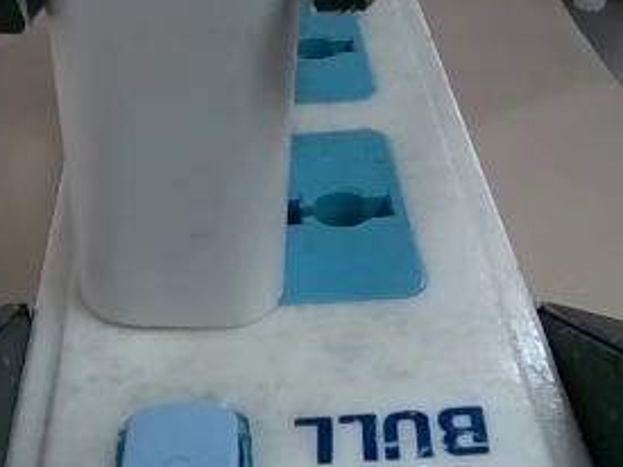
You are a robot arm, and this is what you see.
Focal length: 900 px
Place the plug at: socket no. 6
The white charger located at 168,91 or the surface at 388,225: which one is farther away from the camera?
the surface at 388,225
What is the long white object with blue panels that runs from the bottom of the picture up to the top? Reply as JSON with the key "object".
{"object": "power strip"}
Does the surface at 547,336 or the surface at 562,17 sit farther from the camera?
the surface at 562,17
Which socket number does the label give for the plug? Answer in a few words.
Socket no. 6
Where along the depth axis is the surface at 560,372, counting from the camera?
approx. 9.7 centimetres
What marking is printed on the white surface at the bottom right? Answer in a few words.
Upside-down dark blue word "BULL"
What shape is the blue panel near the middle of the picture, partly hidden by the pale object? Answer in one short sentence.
It is a rectangle with rounded corners.
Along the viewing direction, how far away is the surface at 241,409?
approx. 8.5 centimetres
